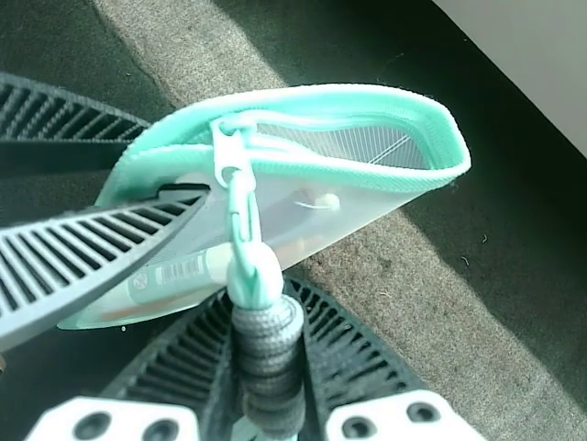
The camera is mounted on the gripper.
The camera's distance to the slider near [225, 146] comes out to 11.9 cm.
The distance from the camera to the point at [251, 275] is 10.4 cm.
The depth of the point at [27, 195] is 32.5 cm.
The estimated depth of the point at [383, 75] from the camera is 43.5 cm.
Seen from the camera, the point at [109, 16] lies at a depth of 40.1 cm.
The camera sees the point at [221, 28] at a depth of 42.0 cm.
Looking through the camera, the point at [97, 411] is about 7.4 cm away.
